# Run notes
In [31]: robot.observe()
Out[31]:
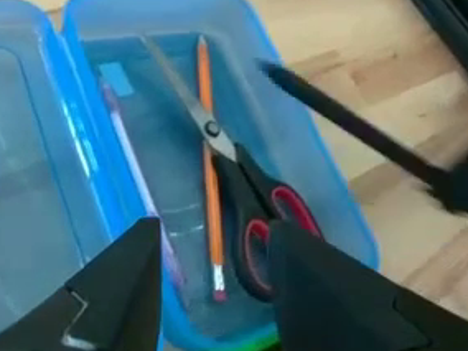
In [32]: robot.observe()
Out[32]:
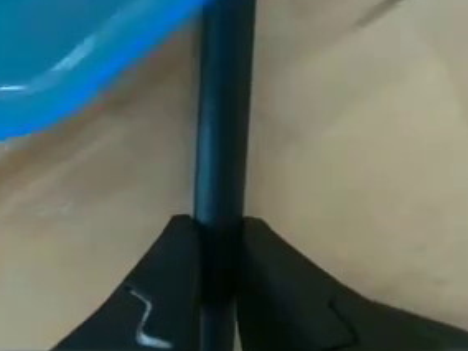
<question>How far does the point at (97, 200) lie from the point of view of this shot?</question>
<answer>Depth: 10.2 cm.</answer>
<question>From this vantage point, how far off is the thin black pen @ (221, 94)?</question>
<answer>It's roughly 9.8 cm from the lens.</answer>
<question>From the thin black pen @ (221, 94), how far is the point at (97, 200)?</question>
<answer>Just about 3.2 cm.</answer>
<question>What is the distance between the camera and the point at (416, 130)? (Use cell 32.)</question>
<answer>Depth: 11.6 cm.</answer>
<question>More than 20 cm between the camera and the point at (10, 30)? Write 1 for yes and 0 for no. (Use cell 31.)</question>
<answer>1</answer>
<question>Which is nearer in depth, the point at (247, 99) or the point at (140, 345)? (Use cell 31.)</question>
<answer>The point at (140, 345) is closer.</answer>
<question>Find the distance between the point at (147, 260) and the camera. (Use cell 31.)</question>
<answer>It's 8.4 cm away.</answer>
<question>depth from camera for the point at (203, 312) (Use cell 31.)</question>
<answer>Looks like 31.0 cm.</answer>
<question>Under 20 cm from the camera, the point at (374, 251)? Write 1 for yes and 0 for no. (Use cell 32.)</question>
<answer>1</answer>
